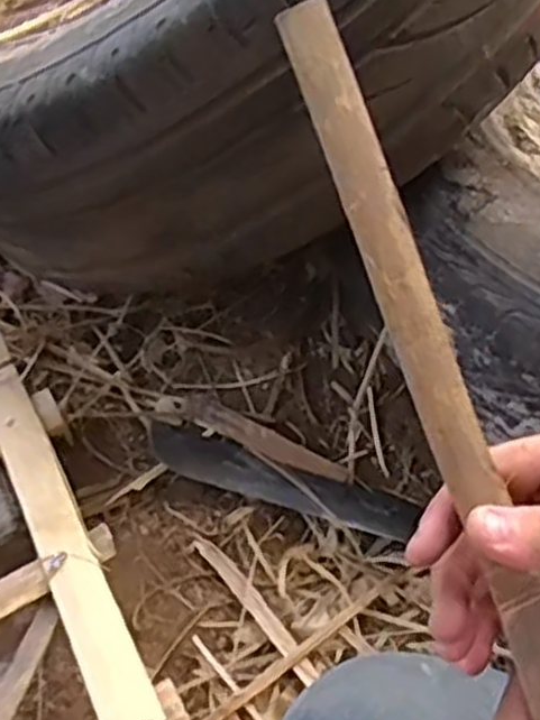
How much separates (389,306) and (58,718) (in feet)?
1.325

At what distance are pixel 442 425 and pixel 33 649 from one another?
1.131 feet

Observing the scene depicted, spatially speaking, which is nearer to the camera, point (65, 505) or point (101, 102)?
point (101, 102)

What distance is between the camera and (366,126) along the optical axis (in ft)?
0.868

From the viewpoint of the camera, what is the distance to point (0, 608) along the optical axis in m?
0.525

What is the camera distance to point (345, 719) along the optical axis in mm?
415

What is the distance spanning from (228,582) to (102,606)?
0.103 metres

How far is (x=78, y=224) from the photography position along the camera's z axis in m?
0.516

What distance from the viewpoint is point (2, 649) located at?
0.584 m

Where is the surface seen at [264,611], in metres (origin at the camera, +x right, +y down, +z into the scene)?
(-0.001, 0.165, 0.576)

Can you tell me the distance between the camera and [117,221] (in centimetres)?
50.5

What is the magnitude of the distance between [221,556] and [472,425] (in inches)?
14.09

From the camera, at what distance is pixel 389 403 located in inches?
25.99

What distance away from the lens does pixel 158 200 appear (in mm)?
485

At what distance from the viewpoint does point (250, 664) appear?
0.565 metres

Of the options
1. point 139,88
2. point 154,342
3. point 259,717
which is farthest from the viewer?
point 154,342

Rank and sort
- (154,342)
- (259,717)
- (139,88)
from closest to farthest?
(139,88)
(259,717)
(154,342)

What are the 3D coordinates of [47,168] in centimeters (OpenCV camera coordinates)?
(-12.8, -11.2, 48.7)

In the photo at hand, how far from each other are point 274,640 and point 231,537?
78 millimetres

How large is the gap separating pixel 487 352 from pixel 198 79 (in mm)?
235

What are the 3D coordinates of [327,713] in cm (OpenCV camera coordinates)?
(2.9, 16.8, 42.0)
